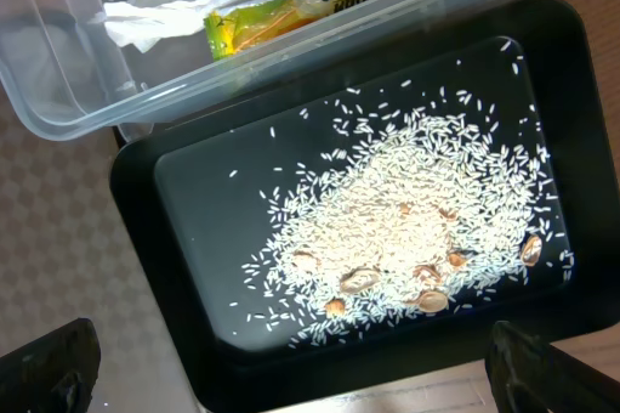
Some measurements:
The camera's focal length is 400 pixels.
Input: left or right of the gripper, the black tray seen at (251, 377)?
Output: left
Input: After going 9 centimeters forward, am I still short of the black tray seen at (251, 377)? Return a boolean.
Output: True
